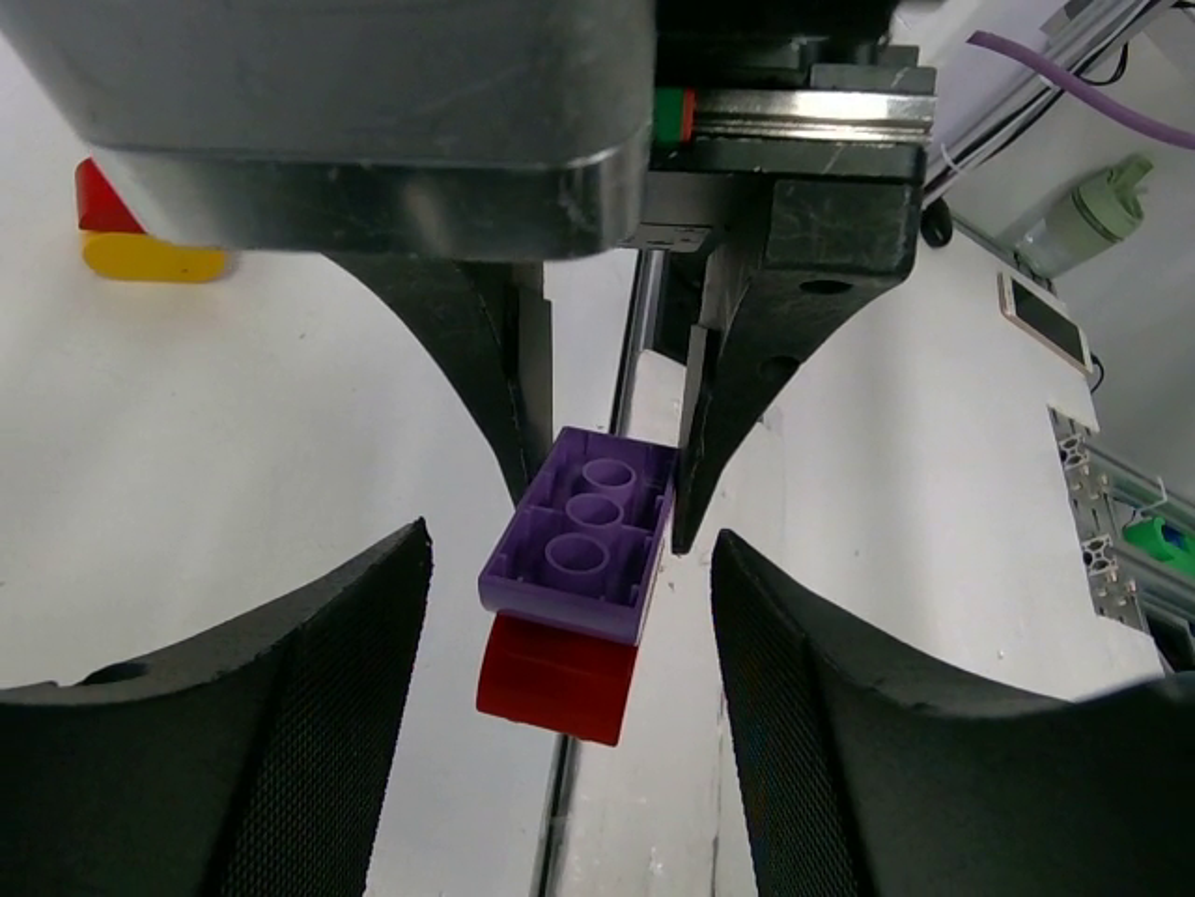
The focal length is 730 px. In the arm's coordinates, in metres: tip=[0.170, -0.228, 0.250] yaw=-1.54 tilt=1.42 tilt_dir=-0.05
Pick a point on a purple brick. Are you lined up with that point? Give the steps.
Purple brick: pixel (581, 533)
Where the gripper would land if lowered straight down: (565, 540)
Error right in the picture: about 0.004 m
Error up in the picture: about 0.003 m
Picture right, in the arm's axes = (cos(yaw), sin(yaw)) = (cos(-1.54), sin(-1.54)) = (0.031, -1.000)
Picture up, in the arm's axes = (-sin(yaw), cos(yaw)) = (1.000, 0.031)
Move = error right * picture right + error up * picture up = 0.004 * (0.031, -1.000) + 0.003 * (1.000, 0.031) = (0.003, -0.004) m
Goal = tip + move = (0.170, -0.228) + (0.003, -0.004) = (0.173, -0.232) m
Length of the move = sqrt(0.003^2 + (-0.004)^2) = 0.005 m
Lined up (within 0.02 m)? 0.005 < 0.02, so yes
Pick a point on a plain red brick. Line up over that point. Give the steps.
Plain red brick: pixel (555, 679)
Where the gripper would land if lowered straight down: (565, 540)
Error right in the picture: about 0.003 m
Error up in the picture: about -0.025 m
Picture right, in the arm's axes = (cos(yaw), sin(yaw)) = (cos(-1.54), sin(-1.54)) = (0.031, -1.000)
Picture up, in the arm's axes = (-sin(yaw), cos(yaw)) = (1.000, 0.031)
Move = error right * picture right + error up * picture up = 0.003 * (0.031, -1.000) + (-0.025) * (1.000, 0.031) = (-0.025, -0.004) m
Goal = tip + move = (0.170, -0.228) + (-0.025, -0.004) = (0.145, -0.232) m
Length of the move = sqrt((-0.025)^2 + (-0.004)^2) = 0.025 m
Already lined up (within 0.02 m)? 0.025 >= 0.02, so no
